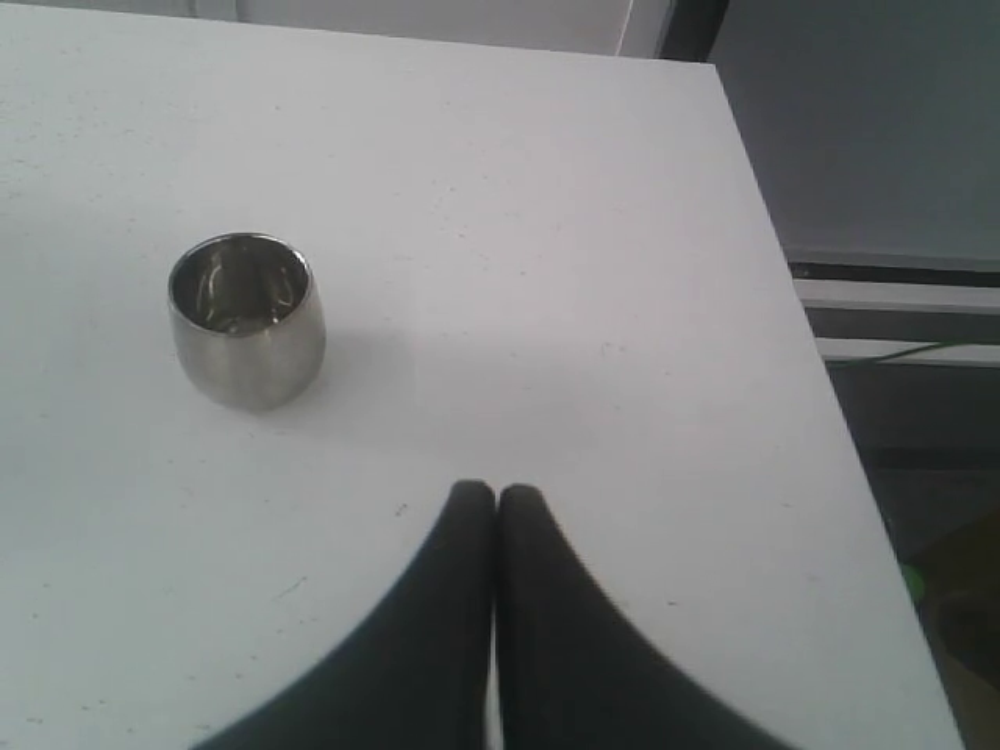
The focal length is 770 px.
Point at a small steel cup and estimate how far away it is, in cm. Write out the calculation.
Location: (244, 297)
Opposite edges: (233, 235), (262, 409)
Size in pixels = √((262 − 233)² + (409 − 235)²) = 176 px
Actual size ≈ 9.1 cm
Depth = focal length × actual size / size in pixels = 770 × 9.1 / 176 = 39.8 cm
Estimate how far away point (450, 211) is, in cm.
53.4
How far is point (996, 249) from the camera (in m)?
1.338
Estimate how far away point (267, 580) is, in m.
0.367
